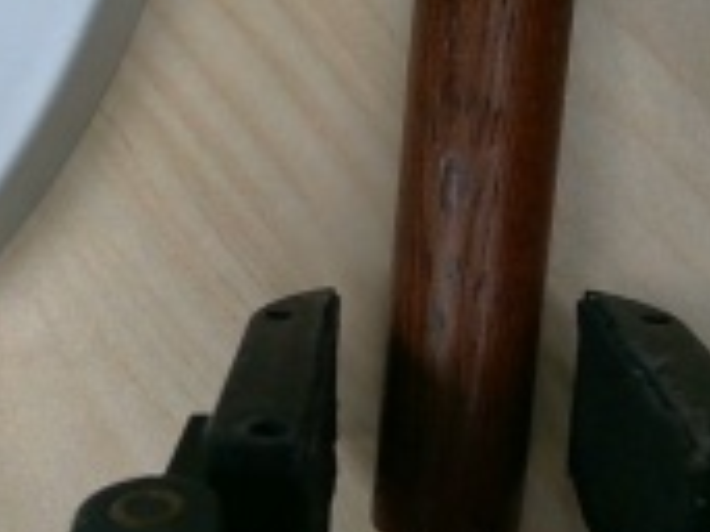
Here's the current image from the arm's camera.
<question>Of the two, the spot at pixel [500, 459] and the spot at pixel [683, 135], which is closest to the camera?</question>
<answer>spot at pixel [500, 459]</answer>
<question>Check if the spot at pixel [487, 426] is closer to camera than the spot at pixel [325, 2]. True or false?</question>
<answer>true</answer>
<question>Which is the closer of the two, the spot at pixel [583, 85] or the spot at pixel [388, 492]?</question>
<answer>spot at pixel [388, 492]</answer>
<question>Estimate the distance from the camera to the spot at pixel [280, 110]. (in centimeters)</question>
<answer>11.7</answer>
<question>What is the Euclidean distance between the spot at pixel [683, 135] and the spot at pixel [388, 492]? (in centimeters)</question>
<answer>6.0</answer>
